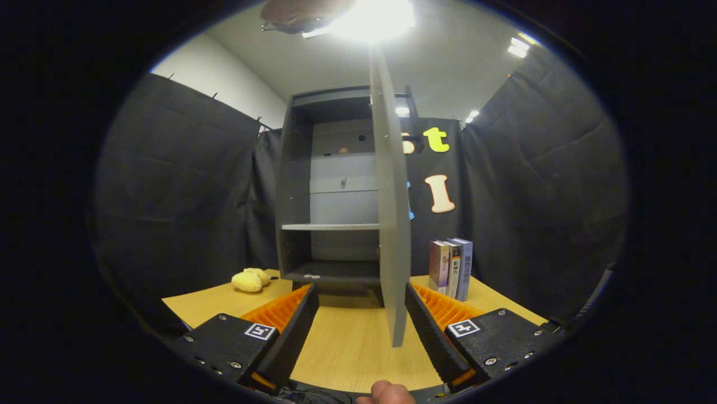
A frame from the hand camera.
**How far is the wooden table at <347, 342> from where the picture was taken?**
The camera is 34 centimeters from the wooden table at <347, 342>.

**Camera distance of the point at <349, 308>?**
About 56 centimeters from the camera.

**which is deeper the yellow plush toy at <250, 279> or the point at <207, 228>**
The point at <207, 228> sits farther back.

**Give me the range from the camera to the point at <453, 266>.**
It's roughly 53 centimeters from the lens.

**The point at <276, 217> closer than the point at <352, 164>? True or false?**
True.

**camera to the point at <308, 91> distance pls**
Maybe 62 centimeters.

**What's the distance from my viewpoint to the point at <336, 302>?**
Looks like 60 centimeters.

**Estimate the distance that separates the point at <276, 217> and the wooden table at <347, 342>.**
It comes to 48 centimeters.

